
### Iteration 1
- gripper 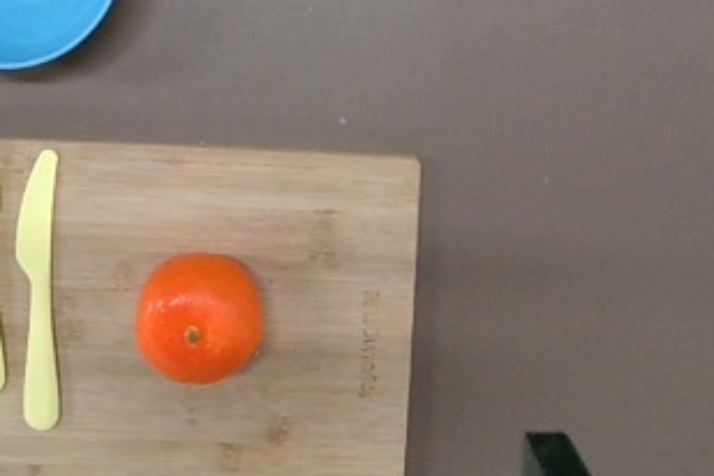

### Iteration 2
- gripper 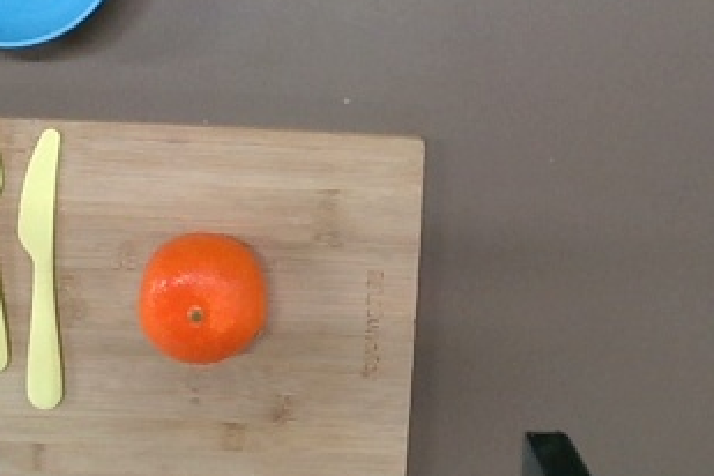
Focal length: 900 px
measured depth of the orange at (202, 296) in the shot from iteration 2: 19.5 inches.
